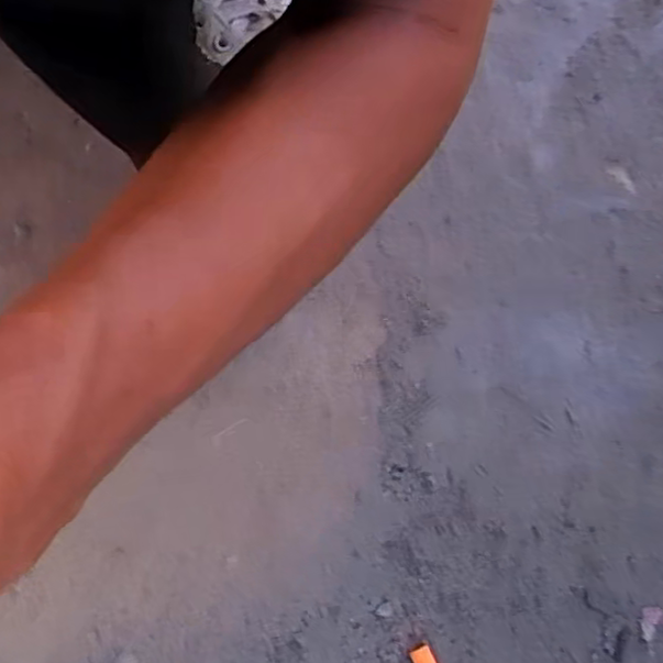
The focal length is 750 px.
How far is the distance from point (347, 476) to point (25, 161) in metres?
0.276

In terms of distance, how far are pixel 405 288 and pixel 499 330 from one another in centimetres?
6.1

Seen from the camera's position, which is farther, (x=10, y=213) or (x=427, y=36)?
(x=10, y=213)

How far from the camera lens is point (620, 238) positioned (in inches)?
18.19

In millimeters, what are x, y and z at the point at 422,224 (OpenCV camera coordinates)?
(55, -65, 454)

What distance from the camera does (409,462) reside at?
415 millimetres

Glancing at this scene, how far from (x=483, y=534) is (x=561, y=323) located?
12.9 centimetres

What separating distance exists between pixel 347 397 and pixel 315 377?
0.86 inches

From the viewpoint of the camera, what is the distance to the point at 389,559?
0.401 meters

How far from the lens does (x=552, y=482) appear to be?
413 millimetres

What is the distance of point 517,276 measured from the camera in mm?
450

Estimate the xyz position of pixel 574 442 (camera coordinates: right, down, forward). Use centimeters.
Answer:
(13.7, 6.2, 42.2)

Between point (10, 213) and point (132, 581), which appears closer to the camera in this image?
point (132, 581)

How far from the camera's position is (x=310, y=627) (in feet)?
1.285

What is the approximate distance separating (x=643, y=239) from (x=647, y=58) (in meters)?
0.108

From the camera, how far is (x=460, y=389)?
430mm

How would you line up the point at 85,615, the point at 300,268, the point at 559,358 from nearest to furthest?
the point at 300,268
the point at 85,615
the point at 559,358

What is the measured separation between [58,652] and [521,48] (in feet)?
1.437

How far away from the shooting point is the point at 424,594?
1.306 feet

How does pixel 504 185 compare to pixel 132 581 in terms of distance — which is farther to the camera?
pixel 504 185

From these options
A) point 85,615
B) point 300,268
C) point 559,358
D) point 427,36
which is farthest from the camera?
point 559,358

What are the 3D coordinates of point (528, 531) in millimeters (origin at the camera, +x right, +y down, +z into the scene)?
(107, 108, 406)

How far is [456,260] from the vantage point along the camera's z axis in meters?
0.451
